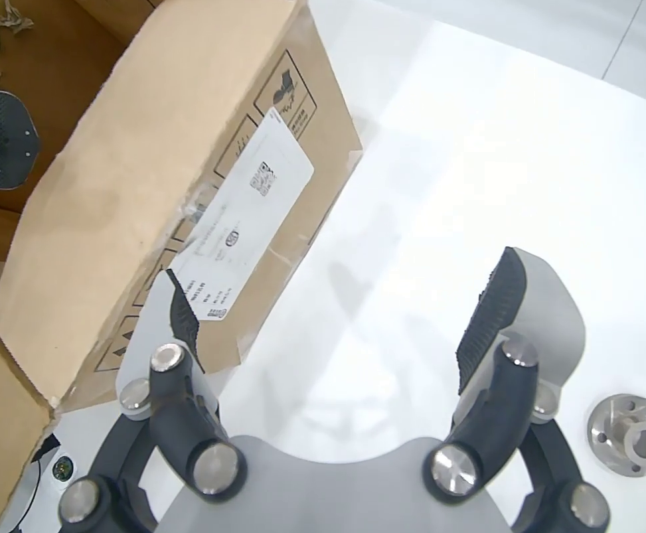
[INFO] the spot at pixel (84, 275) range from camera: 6.7 inches.
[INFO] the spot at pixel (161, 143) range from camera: 6.4 inches.
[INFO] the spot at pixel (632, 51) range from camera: 28.3 inches.
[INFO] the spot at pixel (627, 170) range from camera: 8.5 inches.
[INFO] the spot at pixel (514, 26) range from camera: 32.5 inches.
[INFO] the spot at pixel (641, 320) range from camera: 8.1 inches.
